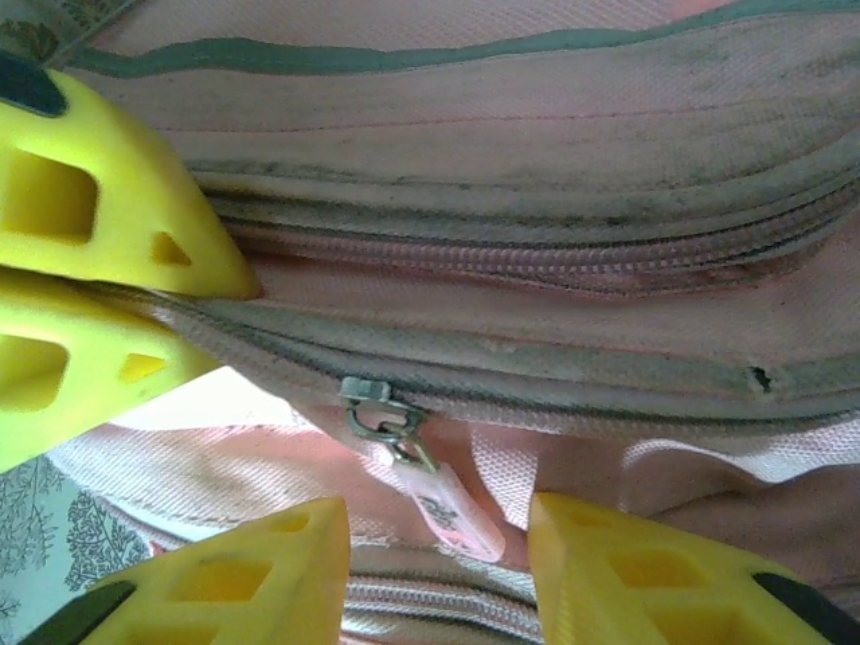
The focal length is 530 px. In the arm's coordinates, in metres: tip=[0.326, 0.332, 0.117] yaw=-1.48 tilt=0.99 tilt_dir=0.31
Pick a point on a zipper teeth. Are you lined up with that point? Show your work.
Zipper teeth: pixel (422, 598)
Where the gripper would land if lowered straight down: (440, 522)
Error right in the image ≈ -0.009 m
Error up in the image ≈ -0.012 m
Image right, in the arm's axes = (cos(yaw), sin(yaw)) = (cos(-1.48), sin(-1.48)) = (0.091, -0.996)
Image up, in the arm's axes = (-sin(yaw), cos(yaw)) = (0.996, 0.091)
Move = error right * image right + error up * image up = -0.009 * (0.091, -0.996) + (-0.012) * (0.996, 0.091) = (-0.013, 0.008) m
Target = tip + move = (0.326, 0.332) + (-0.013, 0.008) = (0.313, 0.340) m
Length of the move = sqrt((-0.013)^2 + 0.008^2) = 0.015 m
Lined up (within 0.02 m)? 0.015 < 0.02, so yes
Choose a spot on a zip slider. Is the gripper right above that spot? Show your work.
Zip slider: pixel (458, 520)
Where the gripper would land if lowered straight down: (440, 522)
Error right in the image ≈ 0.003 m
Error up in the image ≈ 0.000 m
Image right, in the arm's axes = (cos(yaw), sin(yaw)) = (cos(-1.48), sin(-1.48)) = (0.091, -0.996)
Image up, in the arm's axes = (-sin(yaw), cos(yaw)) = (0.996, 0.091)
Move = error right * image right + error up * image up = 0.003 * (0.091, -0.996) + 0.000 * (0.996, 0.091) = (0.000, -0.003) m
Target = tip + move = (0.326, 0.332) + (0.000, -0.003) = (0.326, 0.329) m
Length of the move = sqrt(0.000^2 + (-0.003)^2) = 0.003 m
Lined up (within 0.02 m)? 0.003 < 0.02, so yes
